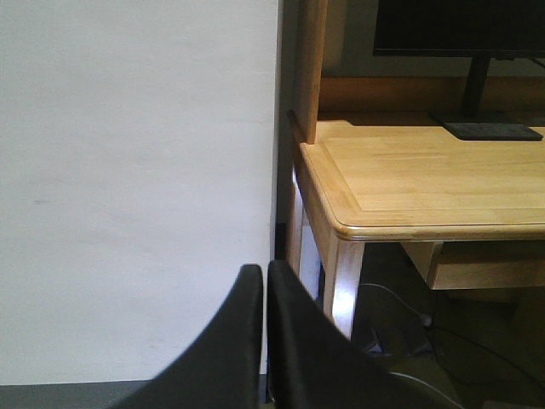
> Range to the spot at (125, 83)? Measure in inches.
Around 28.5 inches.
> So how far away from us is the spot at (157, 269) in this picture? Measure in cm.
Around 89.5 centimeters.
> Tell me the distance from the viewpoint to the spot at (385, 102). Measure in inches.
Around 39.5 inches.
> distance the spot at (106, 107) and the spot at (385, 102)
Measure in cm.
Around 62.4 centimeters.
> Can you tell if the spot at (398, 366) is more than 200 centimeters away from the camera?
No.
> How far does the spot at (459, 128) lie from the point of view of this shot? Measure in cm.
Around 88.2 centimeters.
